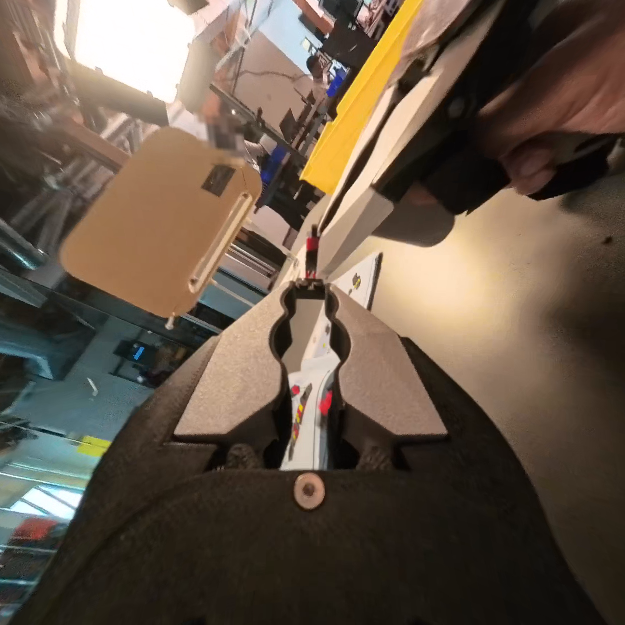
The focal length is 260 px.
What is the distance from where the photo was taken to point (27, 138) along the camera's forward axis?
250.6 cm

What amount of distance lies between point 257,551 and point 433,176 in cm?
12.9

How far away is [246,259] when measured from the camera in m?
4.900

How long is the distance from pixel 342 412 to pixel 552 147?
0.152 meters

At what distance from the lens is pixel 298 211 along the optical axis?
261.0 cm

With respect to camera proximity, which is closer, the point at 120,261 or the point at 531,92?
the point at 531,92

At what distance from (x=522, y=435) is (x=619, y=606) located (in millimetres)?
49

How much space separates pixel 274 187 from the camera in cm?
233.9

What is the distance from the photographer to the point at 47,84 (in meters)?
2.288

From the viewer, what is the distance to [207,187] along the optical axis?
0.504m

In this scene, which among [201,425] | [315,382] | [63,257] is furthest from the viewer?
[63,257]

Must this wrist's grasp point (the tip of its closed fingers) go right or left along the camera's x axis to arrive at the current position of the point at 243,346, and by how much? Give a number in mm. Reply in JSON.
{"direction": "left", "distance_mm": 24}

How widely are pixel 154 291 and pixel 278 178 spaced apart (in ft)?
6.926

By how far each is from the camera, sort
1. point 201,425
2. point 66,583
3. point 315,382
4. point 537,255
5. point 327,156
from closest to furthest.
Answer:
point 66,583, point 201,425, point 537,255, point 315,382, point 327,156

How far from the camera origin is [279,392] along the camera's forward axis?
7.4 centimetres

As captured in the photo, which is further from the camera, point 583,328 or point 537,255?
point 537,255

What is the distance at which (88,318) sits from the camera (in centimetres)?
453.4

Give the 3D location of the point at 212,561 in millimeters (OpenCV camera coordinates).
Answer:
(-16, 40, 42)

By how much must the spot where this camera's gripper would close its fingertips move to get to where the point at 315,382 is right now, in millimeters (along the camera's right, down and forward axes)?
(2, 76, 74)

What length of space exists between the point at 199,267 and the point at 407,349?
0.437 metres

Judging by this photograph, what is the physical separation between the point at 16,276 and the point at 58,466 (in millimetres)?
4060

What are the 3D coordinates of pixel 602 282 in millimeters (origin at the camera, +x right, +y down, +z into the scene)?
(127, -13, 115)

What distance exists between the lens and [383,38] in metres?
0.418

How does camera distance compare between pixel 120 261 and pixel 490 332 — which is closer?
pixel 490 332

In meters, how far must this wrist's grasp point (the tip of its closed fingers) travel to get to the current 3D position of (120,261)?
0.456

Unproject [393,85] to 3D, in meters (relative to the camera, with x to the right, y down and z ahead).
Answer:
(0.041, -0.116, 0.134)

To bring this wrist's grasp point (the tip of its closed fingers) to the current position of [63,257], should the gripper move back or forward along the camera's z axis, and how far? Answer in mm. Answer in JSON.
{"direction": "forward", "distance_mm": 289}
